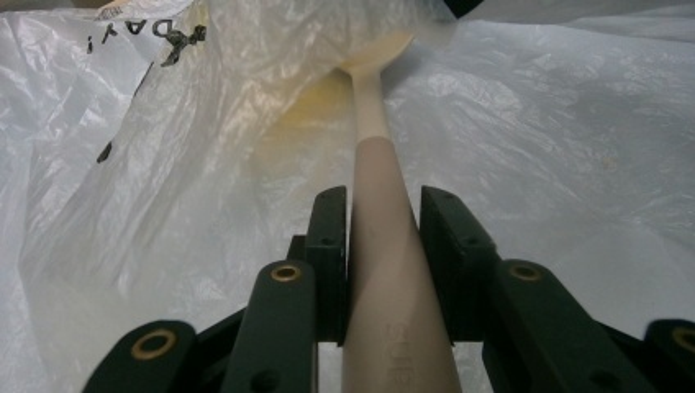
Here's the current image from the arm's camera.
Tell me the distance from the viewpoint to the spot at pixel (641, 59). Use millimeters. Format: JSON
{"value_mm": 236}
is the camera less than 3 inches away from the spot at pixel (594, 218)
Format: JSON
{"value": false}
